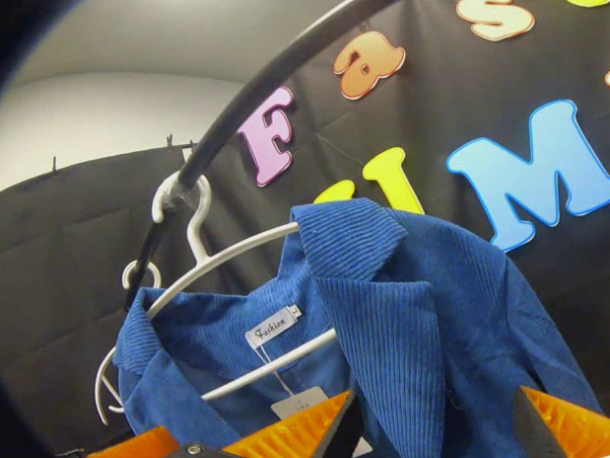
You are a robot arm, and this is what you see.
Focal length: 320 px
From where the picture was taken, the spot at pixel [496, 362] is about 16.4 cm away.
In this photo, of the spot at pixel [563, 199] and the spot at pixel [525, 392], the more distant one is the spot at pixel [563, 199].
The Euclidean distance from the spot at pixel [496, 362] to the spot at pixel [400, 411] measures 7.6 cm.
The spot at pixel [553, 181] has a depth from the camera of 49.3 cm.
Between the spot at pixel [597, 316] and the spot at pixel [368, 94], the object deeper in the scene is the spot at pixel [368, 94].
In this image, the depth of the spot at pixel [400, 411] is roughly 15.8 cm.
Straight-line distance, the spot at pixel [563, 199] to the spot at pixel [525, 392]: 59.3 cm.
